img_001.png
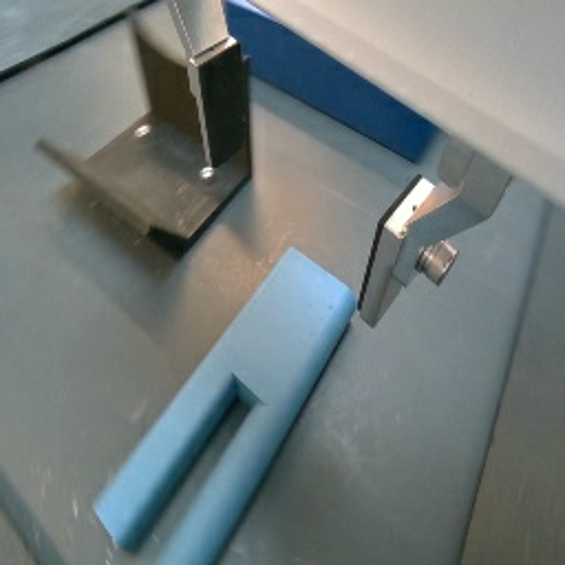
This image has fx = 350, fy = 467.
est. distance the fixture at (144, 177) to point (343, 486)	225mm.
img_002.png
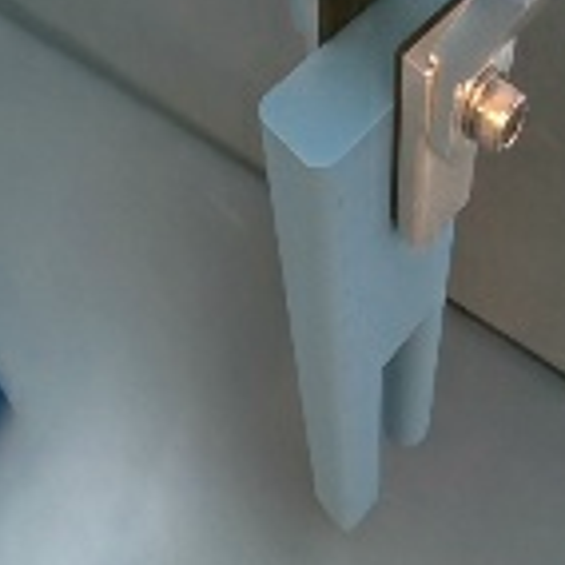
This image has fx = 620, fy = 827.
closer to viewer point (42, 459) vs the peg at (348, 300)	The peg at (348, 300).
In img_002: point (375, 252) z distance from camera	156mm.
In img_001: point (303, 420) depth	190mm.
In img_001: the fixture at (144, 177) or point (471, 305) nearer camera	Point (471, 305).
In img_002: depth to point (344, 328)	165mm.
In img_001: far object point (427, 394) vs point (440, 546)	Point (427, 394).
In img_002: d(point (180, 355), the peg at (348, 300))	217mm.
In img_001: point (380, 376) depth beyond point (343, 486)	30mm.
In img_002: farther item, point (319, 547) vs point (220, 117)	Point (220, 117).
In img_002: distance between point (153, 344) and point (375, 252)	229mm.
